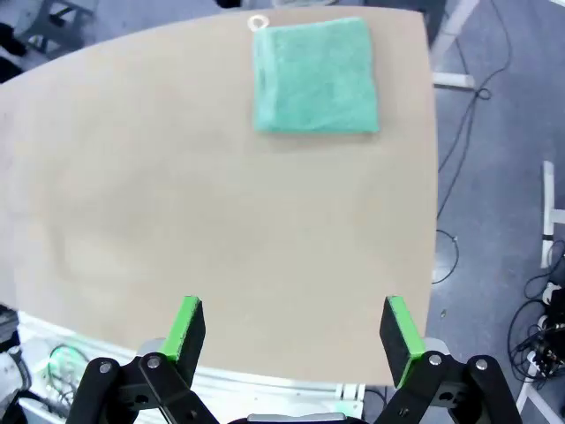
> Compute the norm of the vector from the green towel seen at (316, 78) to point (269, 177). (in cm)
15.7 cm
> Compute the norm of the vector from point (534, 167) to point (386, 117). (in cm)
126.2 cm
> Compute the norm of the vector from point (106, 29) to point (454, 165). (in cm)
201.9 cm
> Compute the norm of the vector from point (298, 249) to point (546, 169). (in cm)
139.0 cm
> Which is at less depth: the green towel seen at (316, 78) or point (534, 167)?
The green towel seen at (316, 78)
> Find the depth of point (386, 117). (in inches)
16.6 in
